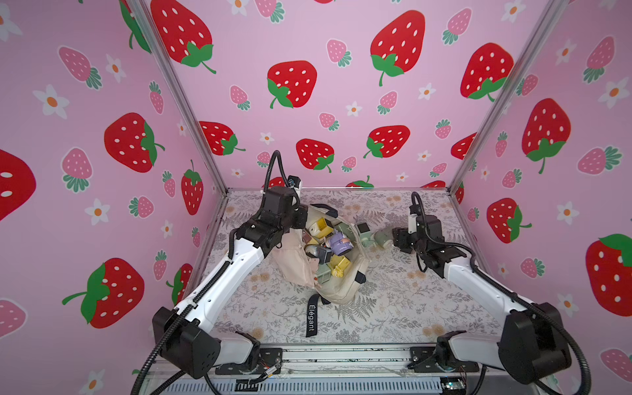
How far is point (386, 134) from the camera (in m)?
1.042
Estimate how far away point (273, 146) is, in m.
1.082
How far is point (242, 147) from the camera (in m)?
1.091
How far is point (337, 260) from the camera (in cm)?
90.6
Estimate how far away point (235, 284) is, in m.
0.476
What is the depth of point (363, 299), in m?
0.881
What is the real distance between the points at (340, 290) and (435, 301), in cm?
35.3
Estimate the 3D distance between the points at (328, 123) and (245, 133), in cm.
35.8
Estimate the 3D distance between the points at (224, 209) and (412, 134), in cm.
94.3
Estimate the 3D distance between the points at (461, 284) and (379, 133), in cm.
70.9
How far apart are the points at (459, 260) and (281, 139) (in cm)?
83.1
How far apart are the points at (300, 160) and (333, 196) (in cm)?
24.2
